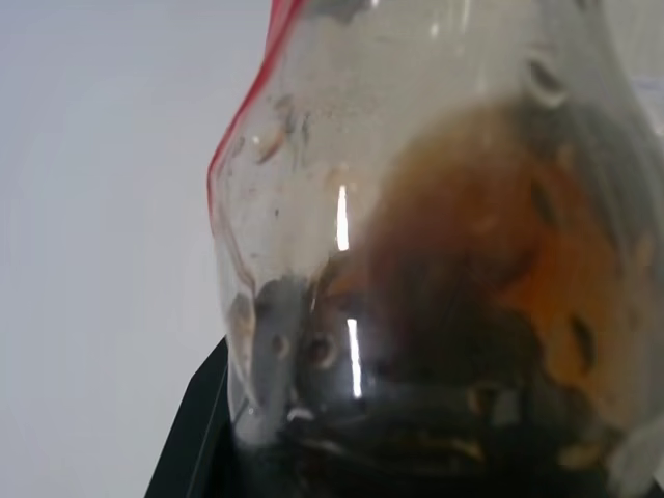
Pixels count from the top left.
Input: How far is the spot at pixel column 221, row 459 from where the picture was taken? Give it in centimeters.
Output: Roughly 6.2 cm.
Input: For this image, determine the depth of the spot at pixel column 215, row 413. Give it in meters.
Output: It's 0.066 m away.
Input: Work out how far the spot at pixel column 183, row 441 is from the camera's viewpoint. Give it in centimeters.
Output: 6.2 cm.
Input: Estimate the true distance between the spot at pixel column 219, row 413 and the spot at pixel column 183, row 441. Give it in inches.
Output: They're about 0.3 in apart.
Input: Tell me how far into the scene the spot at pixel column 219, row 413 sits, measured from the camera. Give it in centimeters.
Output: The camera is 6.6 cm from the spot at pixel column 219, row 413.
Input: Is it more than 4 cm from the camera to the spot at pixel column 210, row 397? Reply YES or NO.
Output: YES
